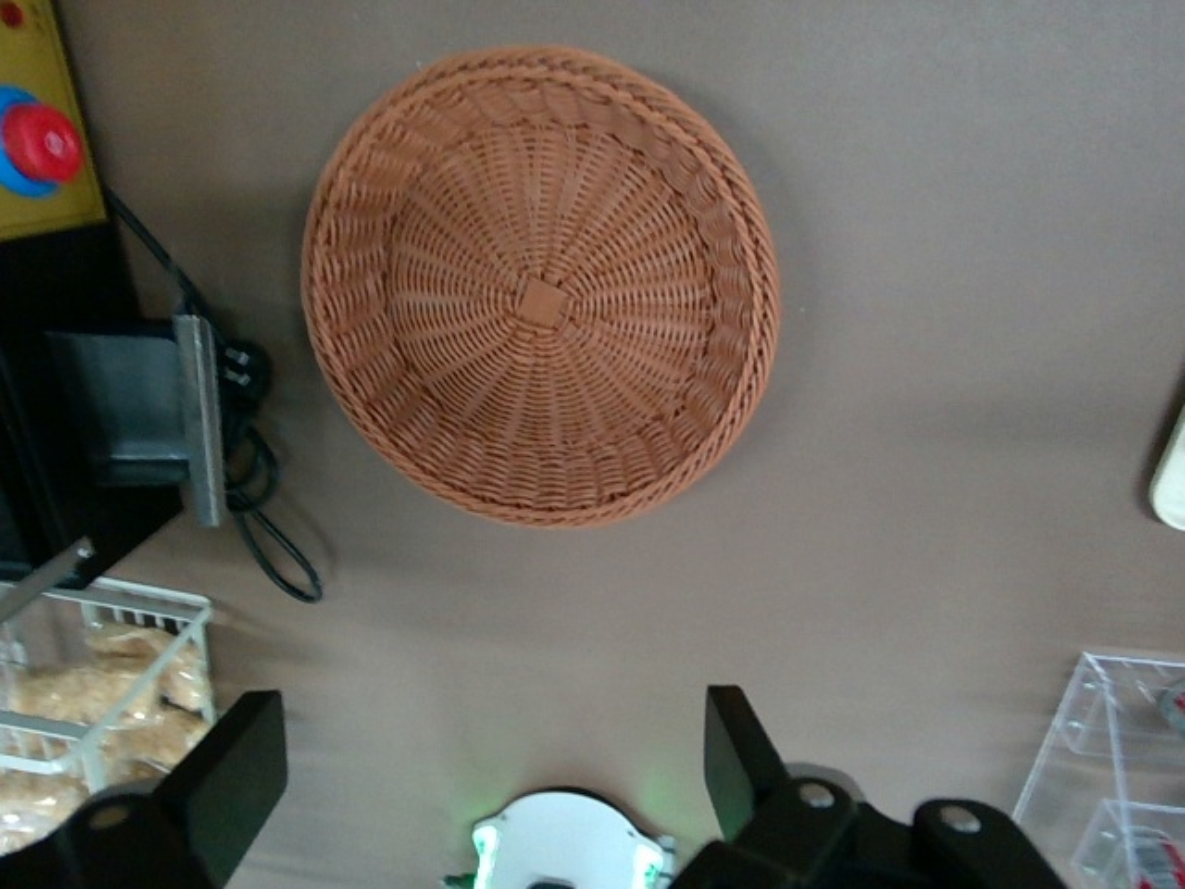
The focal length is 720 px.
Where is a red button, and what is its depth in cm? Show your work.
Location: (43, 143)
Opposite edges: (41, 104), (41, 180)
Size in pixels = 180 − 104 = 76 px
Physical size ≈ 4.2 cm
Depth = focal length × physical size / size in pixels = 720 × 4.2 / 76 = 39.8 cm
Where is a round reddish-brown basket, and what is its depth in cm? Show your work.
Location: (541, 269)
Opposite edges: (540, 47), (540, 525)
Size in pixels = 525 − 47 = 478 px
Physical size ≈ 29.1 cm
Depth = focal length × physical size / size in pixels = 720 × 29.1 / 478 = 43.8 cm
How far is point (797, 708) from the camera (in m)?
0.620
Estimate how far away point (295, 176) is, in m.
0.472
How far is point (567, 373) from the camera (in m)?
0.498
